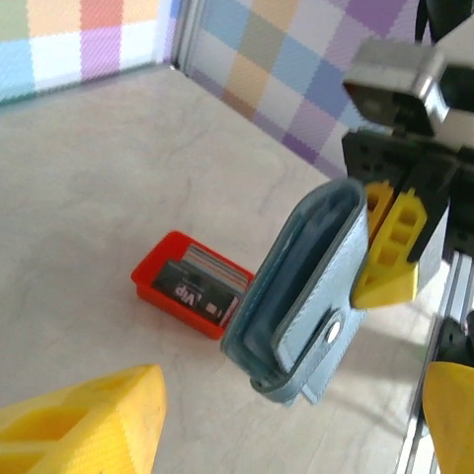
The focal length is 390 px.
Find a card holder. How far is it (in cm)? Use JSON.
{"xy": [294, 323], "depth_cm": 13.8}
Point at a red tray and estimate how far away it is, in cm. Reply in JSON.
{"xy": [172, 247], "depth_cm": 47.4}
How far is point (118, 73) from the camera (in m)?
0.754
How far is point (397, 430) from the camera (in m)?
0.481
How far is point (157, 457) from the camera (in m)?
0.363
